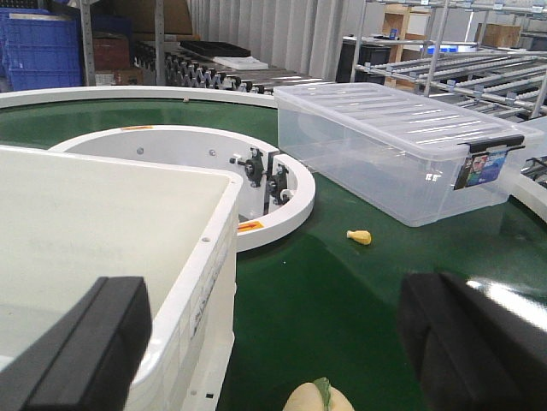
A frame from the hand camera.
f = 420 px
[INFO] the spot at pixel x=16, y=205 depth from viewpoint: 504mm
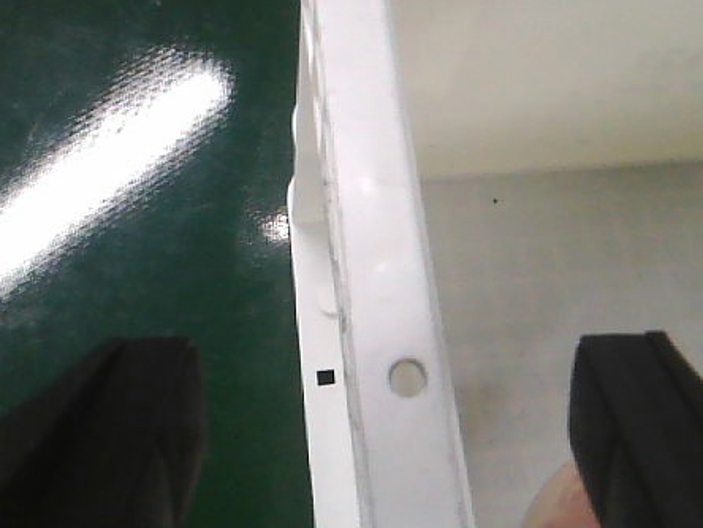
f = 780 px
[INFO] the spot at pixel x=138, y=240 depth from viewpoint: 366mm
